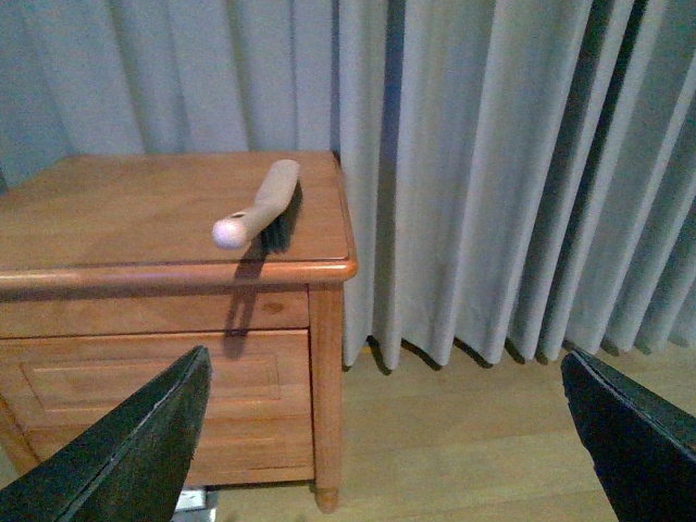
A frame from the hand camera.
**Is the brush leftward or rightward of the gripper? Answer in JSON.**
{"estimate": "left"}

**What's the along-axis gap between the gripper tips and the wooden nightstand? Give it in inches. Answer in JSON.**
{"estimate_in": 11.2}

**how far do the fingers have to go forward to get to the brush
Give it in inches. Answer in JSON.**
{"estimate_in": 12.1}

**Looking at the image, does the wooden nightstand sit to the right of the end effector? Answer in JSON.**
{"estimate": false}

